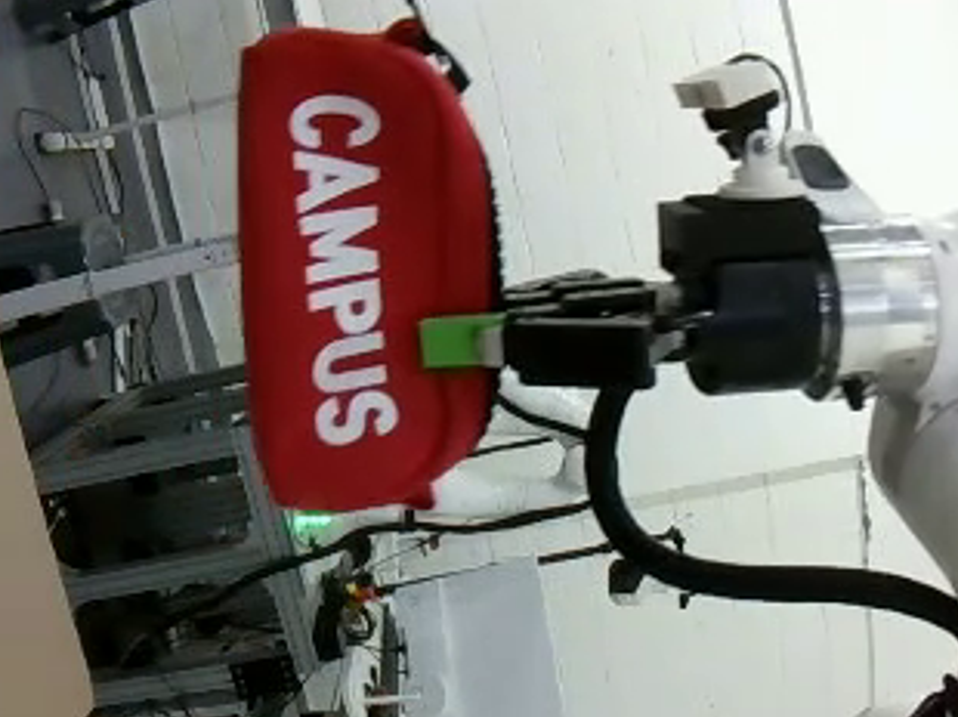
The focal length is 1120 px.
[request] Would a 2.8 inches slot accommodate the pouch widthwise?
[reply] Nope.
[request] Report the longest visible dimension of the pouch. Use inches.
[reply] The actual length of the pouch is close to 8.0 inches.
